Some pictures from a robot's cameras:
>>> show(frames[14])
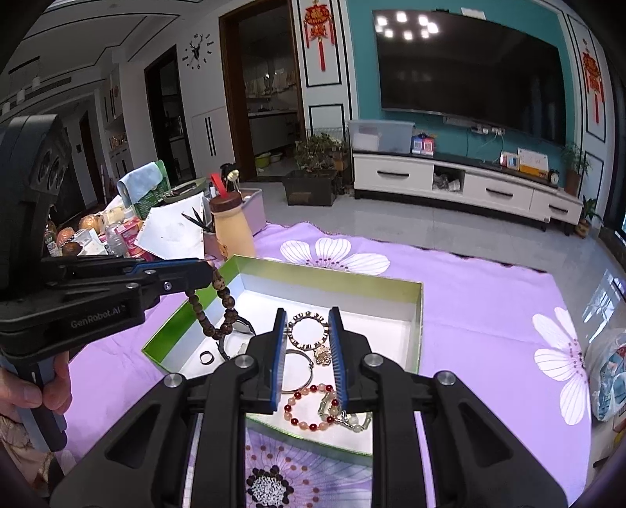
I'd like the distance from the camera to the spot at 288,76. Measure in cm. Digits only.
316.0

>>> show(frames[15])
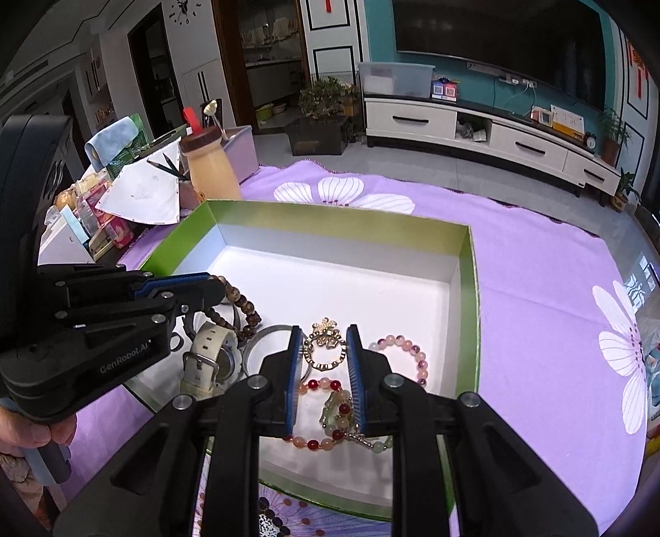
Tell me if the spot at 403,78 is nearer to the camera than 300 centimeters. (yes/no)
Yes

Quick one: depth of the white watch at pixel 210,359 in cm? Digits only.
14.0

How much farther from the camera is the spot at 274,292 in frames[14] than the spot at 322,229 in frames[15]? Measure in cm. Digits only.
13.0

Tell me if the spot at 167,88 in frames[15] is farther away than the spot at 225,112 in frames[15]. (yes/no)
Yes

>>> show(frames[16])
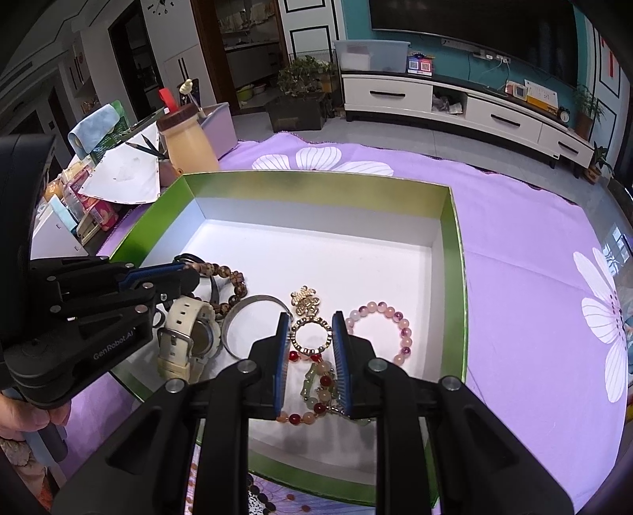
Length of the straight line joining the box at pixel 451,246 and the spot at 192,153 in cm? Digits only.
33.1

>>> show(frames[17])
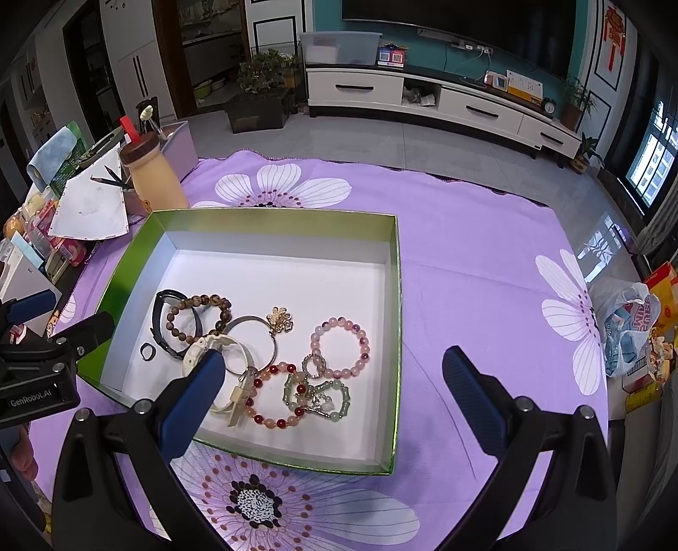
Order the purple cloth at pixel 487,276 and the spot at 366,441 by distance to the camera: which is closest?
spot at 366,441

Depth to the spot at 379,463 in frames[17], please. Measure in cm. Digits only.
15.7

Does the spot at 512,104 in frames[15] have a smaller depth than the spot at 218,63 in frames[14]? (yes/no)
Yes

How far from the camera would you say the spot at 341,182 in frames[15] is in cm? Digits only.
39.7

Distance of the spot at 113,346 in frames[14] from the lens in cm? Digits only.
28.9

